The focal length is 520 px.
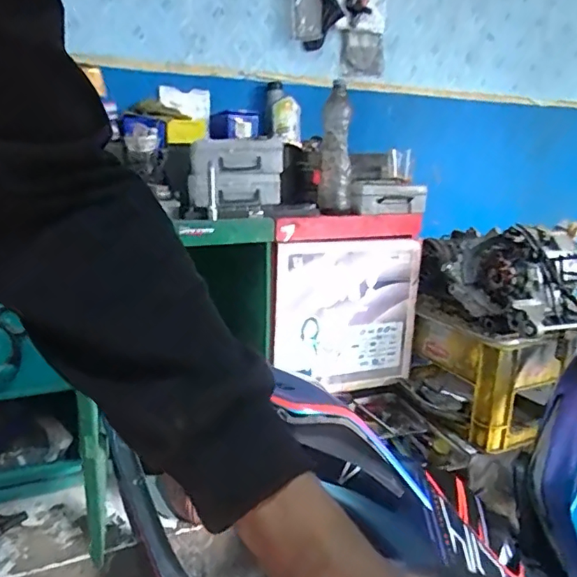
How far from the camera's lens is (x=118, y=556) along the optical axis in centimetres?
89.6

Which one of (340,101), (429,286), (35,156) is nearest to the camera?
(35,156)

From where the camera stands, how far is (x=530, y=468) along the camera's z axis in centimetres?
109.7

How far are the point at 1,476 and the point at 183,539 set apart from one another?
0.366 m

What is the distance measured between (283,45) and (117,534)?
1.170 metres

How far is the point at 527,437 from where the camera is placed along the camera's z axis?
126.5cm

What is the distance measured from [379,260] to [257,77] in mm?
590

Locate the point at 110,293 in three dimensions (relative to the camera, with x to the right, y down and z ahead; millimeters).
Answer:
(-96, 3, 281)

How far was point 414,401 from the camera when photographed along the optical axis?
130.1 cm

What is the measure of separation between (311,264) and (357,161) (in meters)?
0.367

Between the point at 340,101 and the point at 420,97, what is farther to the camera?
the point at 420,97

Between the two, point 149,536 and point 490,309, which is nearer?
point 149,536

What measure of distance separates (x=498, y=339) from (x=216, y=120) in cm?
88.6

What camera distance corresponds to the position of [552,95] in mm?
1672

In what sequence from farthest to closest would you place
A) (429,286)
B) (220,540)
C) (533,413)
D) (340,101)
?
(429,286)
(533,413)
(340,101)
(220,540)

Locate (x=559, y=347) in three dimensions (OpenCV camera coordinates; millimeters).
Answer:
(612, 134, 1175)

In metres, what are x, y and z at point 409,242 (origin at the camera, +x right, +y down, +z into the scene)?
(0.284, -0.109, 1.218)

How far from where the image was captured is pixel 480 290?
1190mm

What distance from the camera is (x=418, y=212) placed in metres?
1.224

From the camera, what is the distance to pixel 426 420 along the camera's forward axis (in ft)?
4.145

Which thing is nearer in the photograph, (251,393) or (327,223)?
(251,393)

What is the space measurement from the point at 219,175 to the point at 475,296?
0.640 metres

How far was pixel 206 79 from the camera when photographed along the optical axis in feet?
4.340
